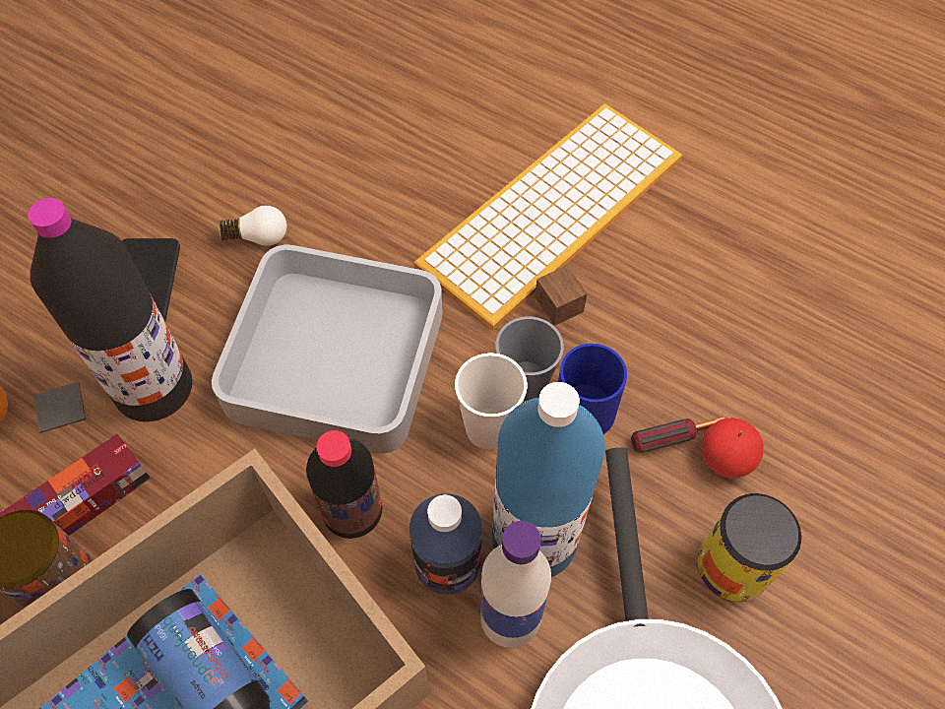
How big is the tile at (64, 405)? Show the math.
True size ≈ 5.0 cm
Edge pixels: (36, 414), (81, 400)
Size in pixels = √((81 - 36)² + (414 - 400)²) = 47 px
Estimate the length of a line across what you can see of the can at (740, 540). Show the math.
True size ≈ 7.0 cm
Edge pixels: (718, 520), (778, 574)
Size in pixels = √((778 - 718)² + (574 - 520)²) = 81 px
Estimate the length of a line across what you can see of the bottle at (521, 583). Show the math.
True size ≈ 5.8 cm
Edge pixels: (481, 582), (549, 585)
Size in pixels = √((549 - 481)² + (585 - 582)²) = 68 px
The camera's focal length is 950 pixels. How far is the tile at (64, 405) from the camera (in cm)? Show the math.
Distance = focal length × true size / size in pixels = 950 × 5.0 / 47 = 101.1 cm
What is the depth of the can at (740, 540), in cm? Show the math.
Distance = focal length × true size / size in pixels = 950 × 7.0 / 81 = 82.1 cm
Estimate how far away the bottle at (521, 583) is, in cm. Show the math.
Distance = focal length × true size / size in pixels = 950 × 5.8 / 68 = 81.0 cm
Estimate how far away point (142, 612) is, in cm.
94.0
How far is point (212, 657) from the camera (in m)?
0.824
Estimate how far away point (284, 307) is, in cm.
111.9
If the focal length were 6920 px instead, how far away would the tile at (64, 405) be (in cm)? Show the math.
Distance = focal length × true size / size in pixels = 6920 × 5.0 / 47 = 736.2 cm
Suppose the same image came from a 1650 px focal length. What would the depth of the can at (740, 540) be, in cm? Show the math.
Distance = focal length × true size / size in pixels = 1650 × 7.0 / 81 = 142.6 cm
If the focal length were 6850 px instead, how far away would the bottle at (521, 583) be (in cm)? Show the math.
Distance = focal length × true size / size in pixels = 6850 × 5.8 / 68 = 584.3 cm
